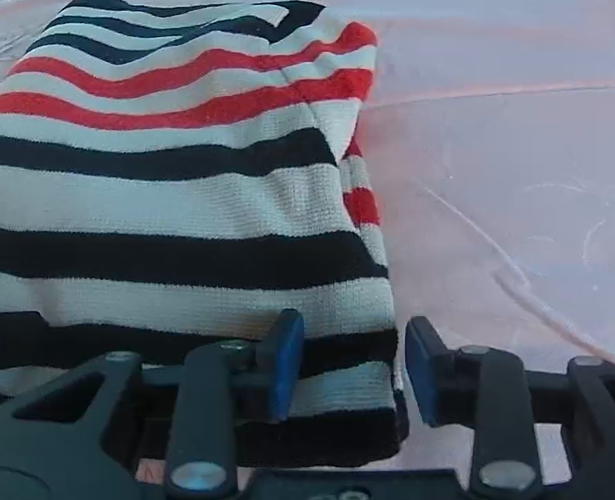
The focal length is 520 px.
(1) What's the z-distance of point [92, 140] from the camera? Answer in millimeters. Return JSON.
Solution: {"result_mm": 205}
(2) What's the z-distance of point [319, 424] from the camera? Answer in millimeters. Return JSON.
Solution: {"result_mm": 133}
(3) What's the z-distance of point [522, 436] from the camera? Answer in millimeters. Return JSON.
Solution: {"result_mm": 66}
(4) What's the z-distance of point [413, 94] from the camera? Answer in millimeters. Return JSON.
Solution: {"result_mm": 278}
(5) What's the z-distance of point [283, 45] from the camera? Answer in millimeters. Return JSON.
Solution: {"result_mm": 248}
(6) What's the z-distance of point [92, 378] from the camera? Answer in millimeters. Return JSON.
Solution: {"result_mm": 87}
